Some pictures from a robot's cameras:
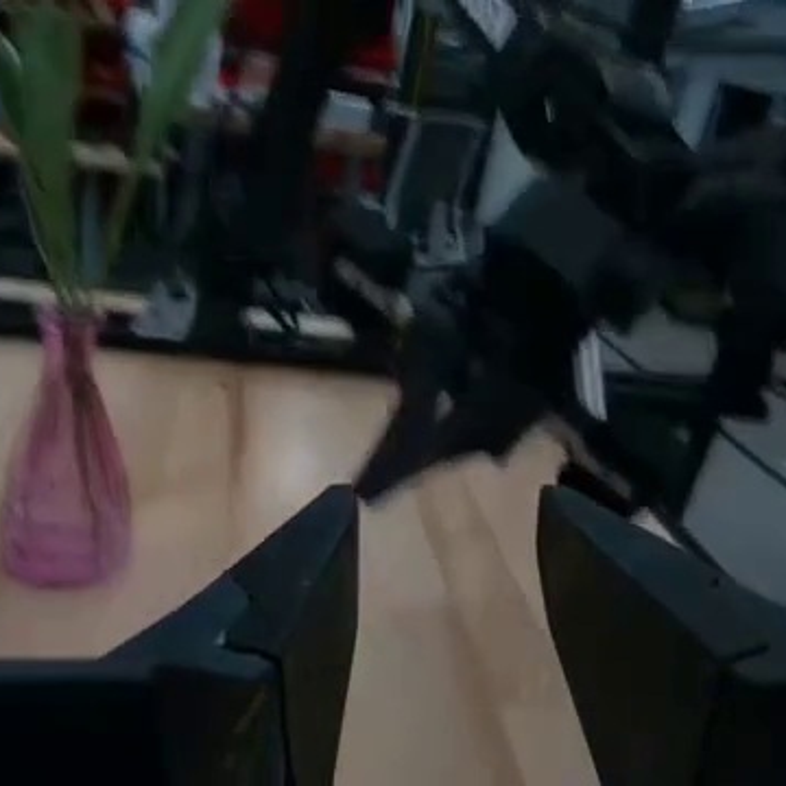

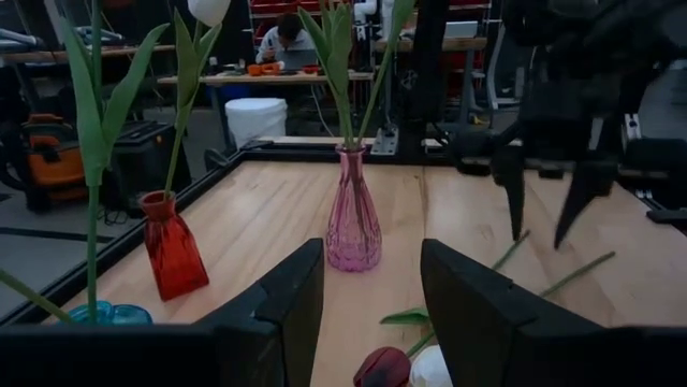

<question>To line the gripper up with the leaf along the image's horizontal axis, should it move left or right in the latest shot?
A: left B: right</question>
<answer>A</answer>
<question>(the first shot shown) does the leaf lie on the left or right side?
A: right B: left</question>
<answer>B</answer>
